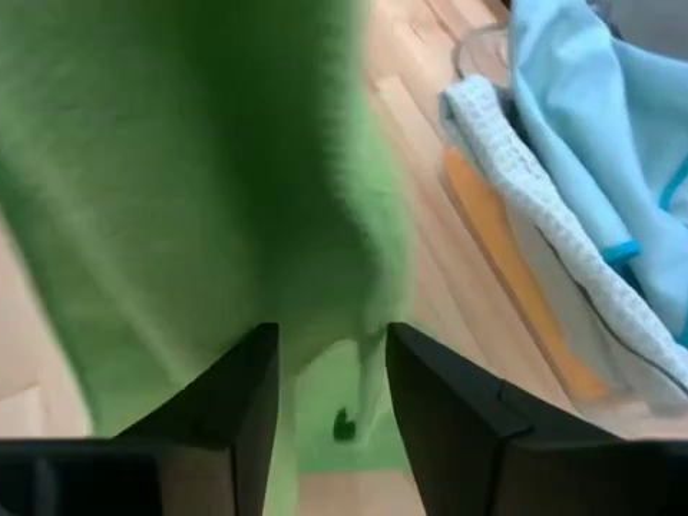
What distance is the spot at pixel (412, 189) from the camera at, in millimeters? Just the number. 375
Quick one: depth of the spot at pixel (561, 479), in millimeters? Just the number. 52
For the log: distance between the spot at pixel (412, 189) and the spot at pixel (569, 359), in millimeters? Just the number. 163
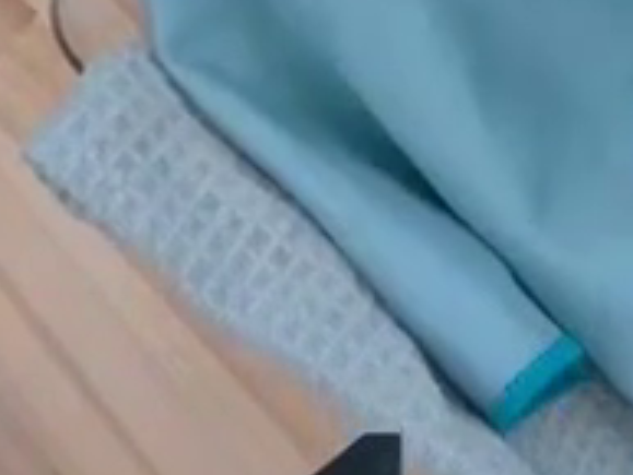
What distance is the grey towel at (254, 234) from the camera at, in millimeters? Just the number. 249
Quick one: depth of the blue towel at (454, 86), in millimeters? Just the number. 273
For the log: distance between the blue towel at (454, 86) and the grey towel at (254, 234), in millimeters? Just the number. 67
